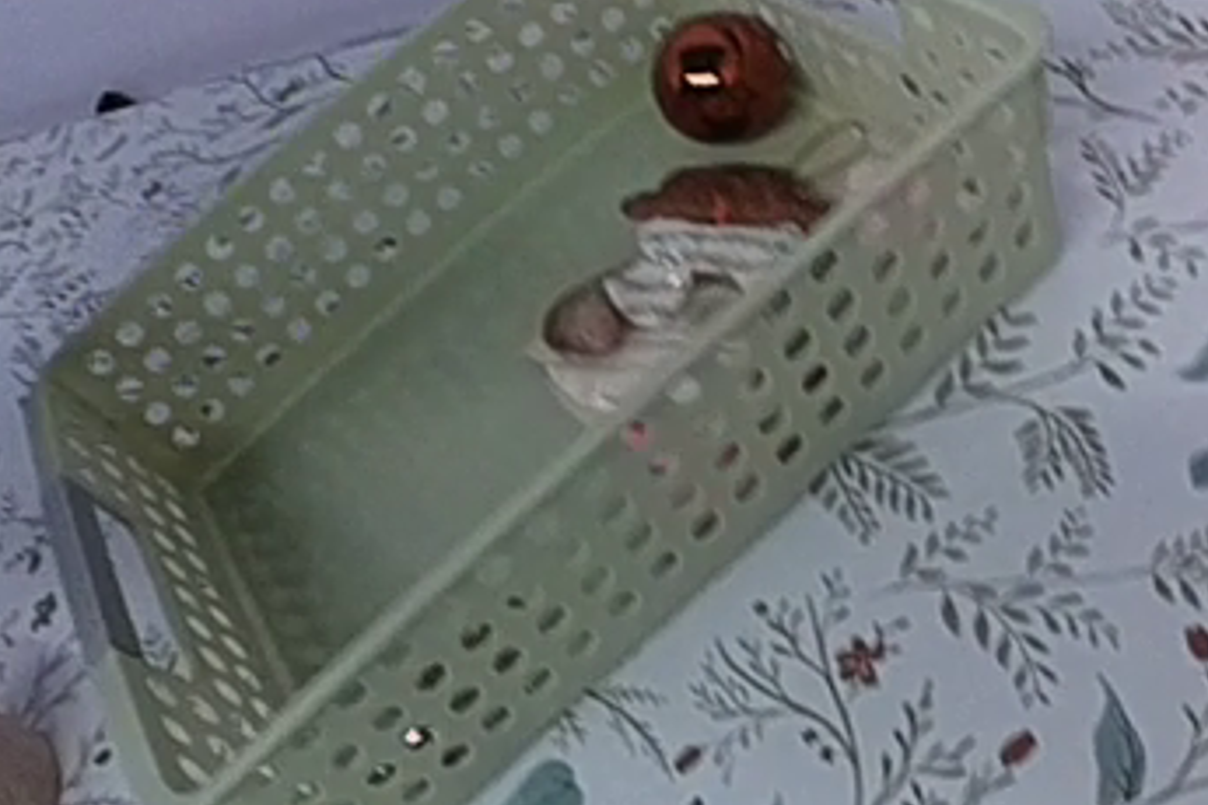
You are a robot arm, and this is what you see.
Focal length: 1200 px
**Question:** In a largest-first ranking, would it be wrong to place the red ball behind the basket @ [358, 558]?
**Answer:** no

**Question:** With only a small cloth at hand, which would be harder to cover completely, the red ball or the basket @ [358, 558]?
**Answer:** the basket

